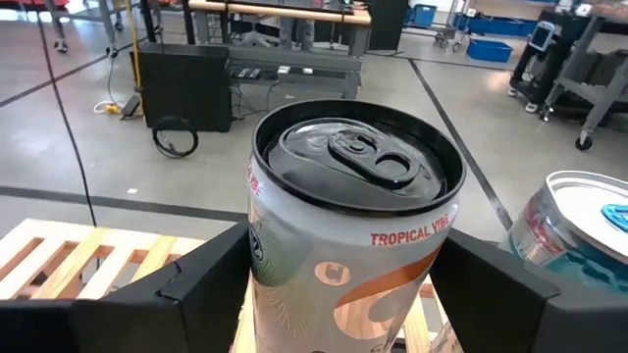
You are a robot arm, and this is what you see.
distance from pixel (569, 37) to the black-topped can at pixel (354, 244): 12.4 ft
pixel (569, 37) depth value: 9.1 ft
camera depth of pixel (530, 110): 10.4 ft
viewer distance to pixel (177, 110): 7.4 ft
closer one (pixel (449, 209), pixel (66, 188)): pixel (449, 209)
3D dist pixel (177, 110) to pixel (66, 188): 2.8 ft
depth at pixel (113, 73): 10.7 ft
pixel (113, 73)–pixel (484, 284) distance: 13.0 ft
